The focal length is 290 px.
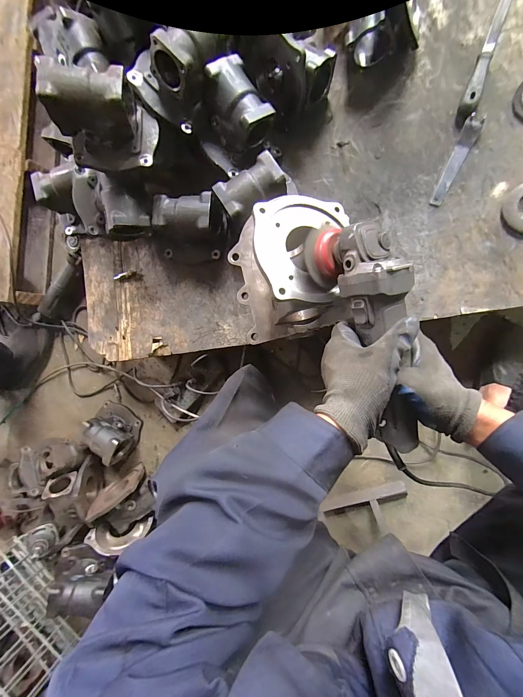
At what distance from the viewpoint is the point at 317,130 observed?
624 millimetres

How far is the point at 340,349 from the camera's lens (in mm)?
323

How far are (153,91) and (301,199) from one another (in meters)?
0.40

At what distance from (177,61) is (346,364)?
0.57m

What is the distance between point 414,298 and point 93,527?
3.153 ft

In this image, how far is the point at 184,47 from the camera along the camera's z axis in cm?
48.3

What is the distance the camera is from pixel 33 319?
88.1cm

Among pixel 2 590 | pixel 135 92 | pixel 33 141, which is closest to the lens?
pixel 135 92

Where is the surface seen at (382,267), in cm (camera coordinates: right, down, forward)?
(12.6, -8.4, 30.6)

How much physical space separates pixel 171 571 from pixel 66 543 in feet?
2.65

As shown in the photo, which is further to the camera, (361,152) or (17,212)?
(17,212)

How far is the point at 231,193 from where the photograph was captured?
54.5cm

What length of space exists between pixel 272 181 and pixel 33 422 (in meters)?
1.07

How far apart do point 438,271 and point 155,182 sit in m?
0.66

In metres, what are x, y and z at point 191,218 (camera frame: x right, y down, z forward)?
(-0.139, -0.258, 0.585)

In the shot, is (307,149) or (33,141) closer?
(307,149)

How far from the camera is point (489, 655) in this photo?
0.21 metres

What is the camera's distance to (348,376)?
0.29 meters

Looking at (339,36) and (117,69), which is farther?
(339,36)

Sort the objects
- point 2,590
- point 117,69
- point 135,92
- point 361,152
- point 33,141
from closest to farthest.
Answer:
point 117,69 → point 135,92 → point 361,152 → point 2,590 → point 33,141

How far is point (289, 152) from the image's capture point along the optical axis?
2.094 ft

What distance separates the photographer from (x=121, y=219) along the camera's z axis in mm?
572

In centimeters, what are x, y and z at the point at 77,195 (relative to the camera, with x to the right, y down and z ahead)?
(-38.0, -31.7, 60.8)
